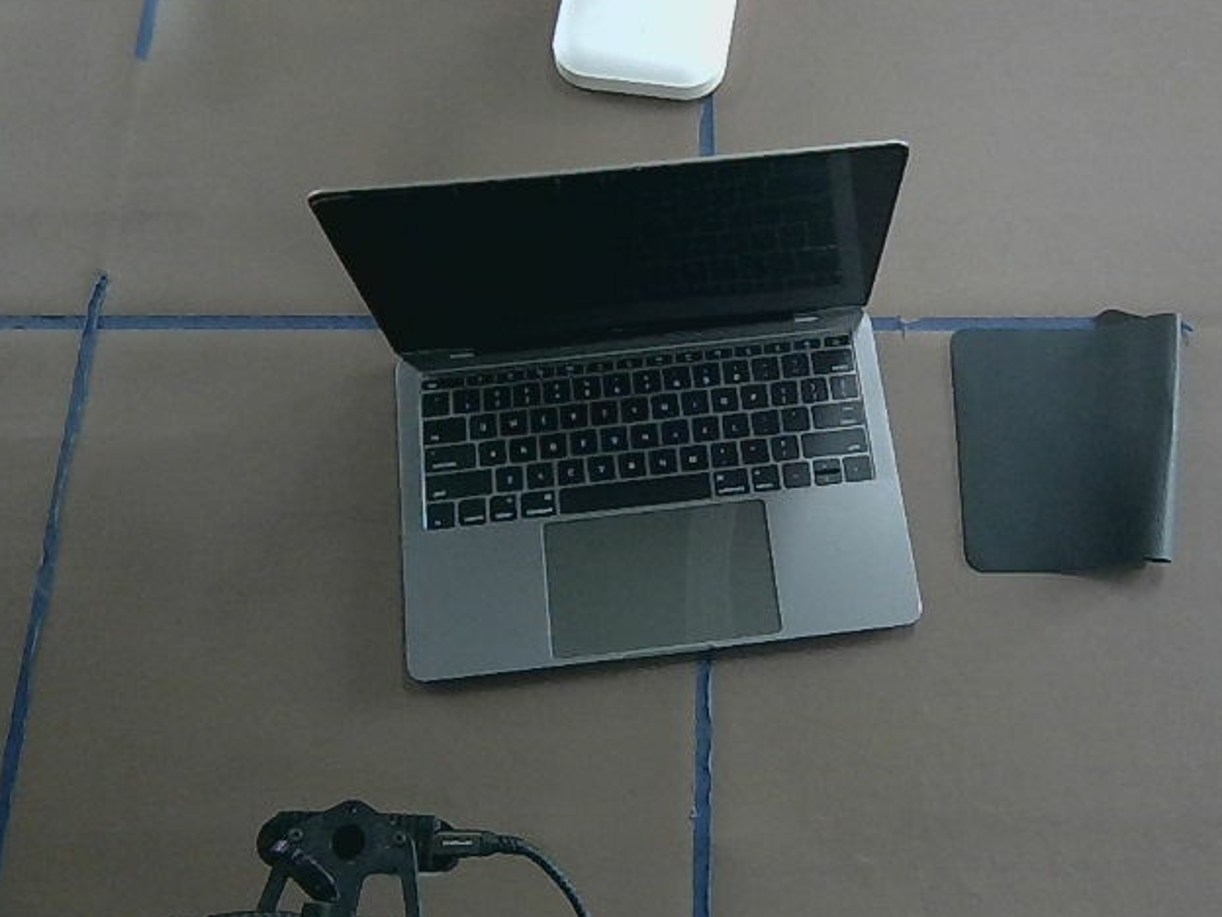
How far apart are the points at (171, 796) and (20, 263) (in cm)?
37.9
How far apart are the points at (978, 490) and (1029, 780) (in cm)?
18.0
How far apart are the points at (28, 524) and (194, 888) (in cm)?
25.5
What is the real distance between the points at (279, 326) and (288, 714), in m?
0.258
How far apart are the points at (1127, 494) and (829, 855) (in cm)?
28.7
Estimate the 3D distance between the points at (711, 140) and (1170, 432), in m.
0.366
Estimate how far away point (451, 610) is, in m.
0.820
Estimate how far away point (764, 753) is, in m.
0.797
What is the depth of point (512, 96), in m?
0.961
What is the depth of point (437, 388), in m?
0.867
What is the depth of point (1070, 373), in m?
0.890
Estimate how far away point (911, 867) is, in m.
0.780
